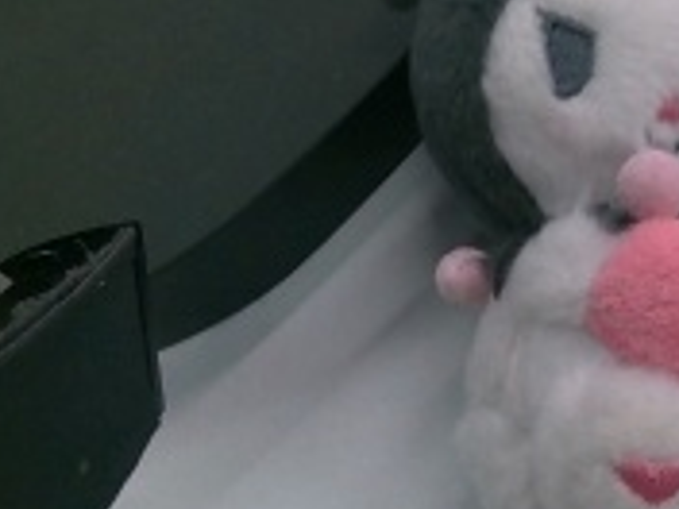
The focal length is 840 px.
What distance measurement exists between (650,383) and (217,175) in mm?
111

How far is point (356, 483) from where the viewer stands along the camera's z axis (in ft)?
0.503

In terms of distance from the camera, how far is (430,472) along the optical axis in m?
0.150

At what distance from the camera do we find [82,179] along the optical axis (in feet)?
0.619

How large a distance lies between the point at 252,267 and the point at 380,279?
2.4 cm

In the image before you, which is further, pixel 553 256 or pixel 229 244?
pixel 229 244

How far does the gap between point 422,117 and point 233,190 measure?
59 mm

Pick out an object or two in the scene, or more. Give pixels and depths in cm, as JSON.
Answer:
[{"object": "plush", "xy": [638, 252], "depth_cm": 9.9}]

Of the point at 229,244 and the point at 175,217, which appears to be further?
the point at 175,217

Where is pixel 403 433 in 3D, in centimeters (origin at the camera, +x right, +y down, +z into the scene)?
(1.2, 3.2, 15.4)

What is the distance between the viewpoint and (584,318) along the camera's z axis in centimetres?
10.3

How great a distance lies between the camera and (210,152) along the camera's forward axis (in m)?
0.183

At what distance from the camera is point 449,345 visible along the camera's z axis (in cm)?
15.7

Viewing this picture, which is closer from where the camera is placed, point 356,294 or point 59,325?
point 59,325

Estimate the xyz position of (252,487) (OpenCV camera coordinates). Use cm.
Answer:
(-1.5, 4.2, 15.8)

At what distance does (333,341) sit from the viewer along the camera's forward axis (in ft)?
0.536

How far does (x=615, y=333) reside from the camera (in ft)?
0.322
